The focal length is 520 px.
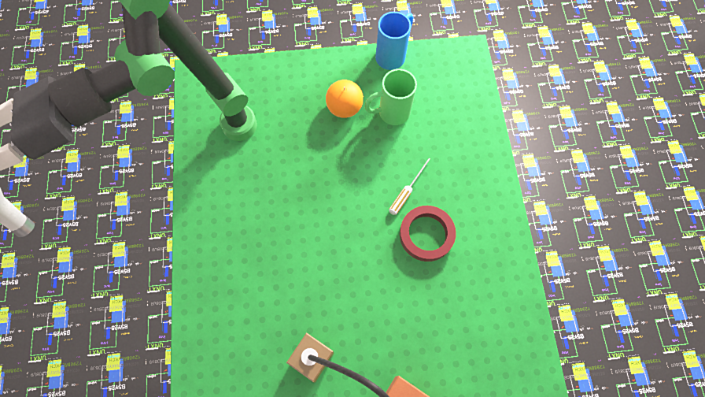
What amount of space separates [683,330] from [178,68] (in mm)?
1796

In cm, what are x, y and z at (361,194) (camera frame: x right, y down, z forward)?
(1.9, -0.7, 106.3)

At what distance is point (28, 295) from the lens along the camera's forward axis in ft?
5.85

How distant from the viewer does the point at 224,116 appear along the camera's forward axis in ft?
3.55

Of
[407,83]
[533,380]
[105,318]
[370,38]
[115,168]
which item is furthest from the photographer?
[370,38]

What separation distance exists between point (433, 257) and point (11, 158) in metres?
0.70

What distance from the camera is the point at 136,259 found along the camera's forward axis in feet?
6.00

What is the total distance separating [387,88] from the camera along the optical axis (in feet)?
3.57

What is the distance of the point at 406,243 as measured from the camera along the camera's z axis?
3.297ft

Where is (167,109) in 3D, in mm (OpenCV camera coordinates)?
(-727, -350, 2034)

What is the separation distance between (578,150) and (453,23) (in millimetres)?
734

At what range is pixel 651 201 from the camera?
1927 millimetres

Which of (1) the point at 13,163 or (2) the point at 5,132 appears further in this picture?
(2) the point at 5,132

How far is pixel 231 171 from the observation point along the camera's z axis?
3.536 feet

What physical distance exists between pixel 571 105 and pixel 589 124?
103mm

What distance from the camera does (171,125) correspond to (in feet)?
6.59

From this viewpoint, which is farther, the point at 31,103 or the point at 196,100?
the point at 196,100
